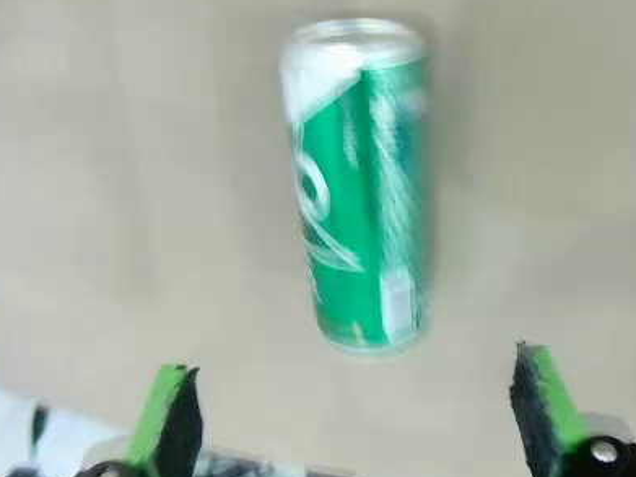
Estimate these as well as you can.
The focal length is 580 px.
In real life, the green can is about 14 cm long.
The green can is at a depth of 19 cm.
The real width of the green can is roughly 5 cm.
